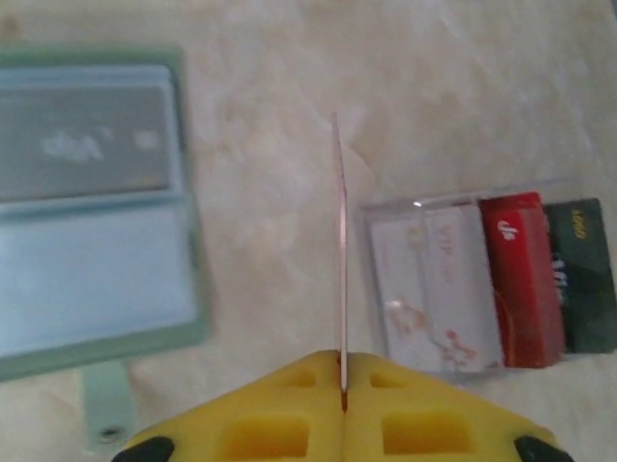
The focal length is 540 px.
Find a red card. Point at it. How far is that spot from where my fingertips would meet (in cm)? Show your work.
Where the fingertips would meet: pixel (340, 381), depth ≈ 9.3 cm
Red card: pixel (517, 231), depth ≈ 28.9 cm
Forward = object depth − fingertip depth = 28.9 − 9.3 = 19.6 cm
Right of the fingertips ≈ 9.7 cm
Down from the fingertips ≈ -0.7 cm
Distance = √(forward² + right² + down²) = √(19.6² + 9.7² + (-0.7)²) = 21.9 cm
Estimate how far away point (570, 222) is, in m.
0.30
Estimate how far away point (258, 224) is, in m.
0.30
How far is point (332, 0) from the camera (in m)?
0.34
